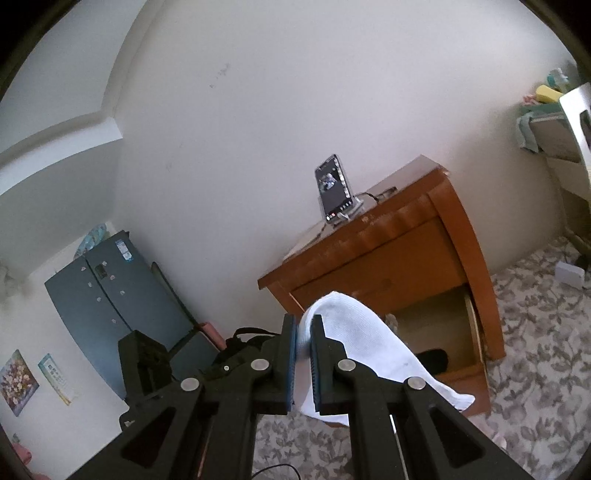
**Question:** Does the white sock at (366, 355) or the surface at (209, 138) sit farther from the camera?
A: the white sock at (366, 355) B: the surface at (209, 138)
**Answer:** B

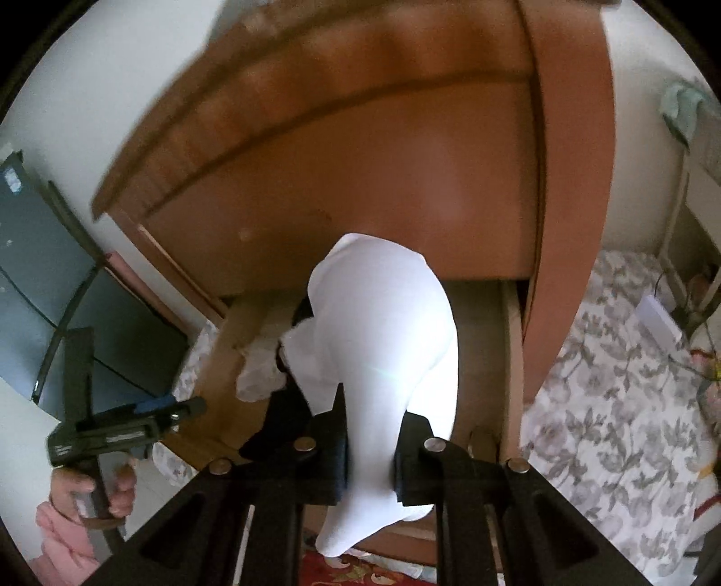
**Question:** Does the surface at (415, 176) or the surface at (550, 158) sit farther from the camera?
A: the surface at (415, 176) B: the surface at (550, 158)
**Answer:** A

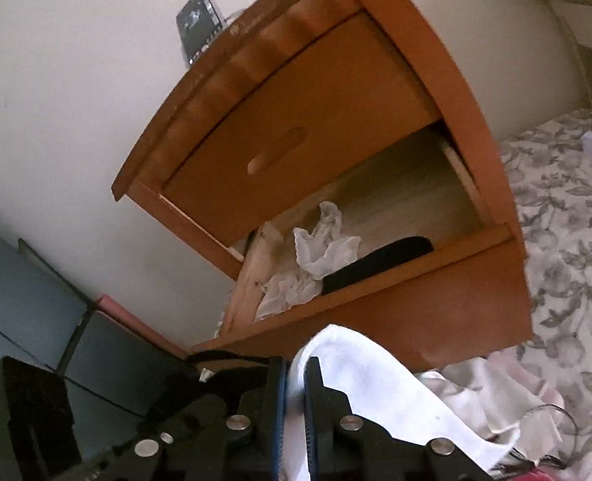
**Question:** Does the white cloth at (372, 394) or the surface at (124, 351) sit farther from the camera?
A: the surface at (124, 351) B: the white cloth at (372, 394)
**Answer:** A

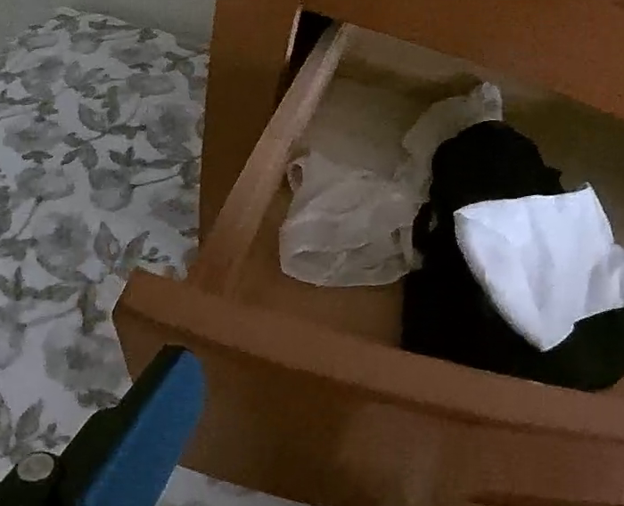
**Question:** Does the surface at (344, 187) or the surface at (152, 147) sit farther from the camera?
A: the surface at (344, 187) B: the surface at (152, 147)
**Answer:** B

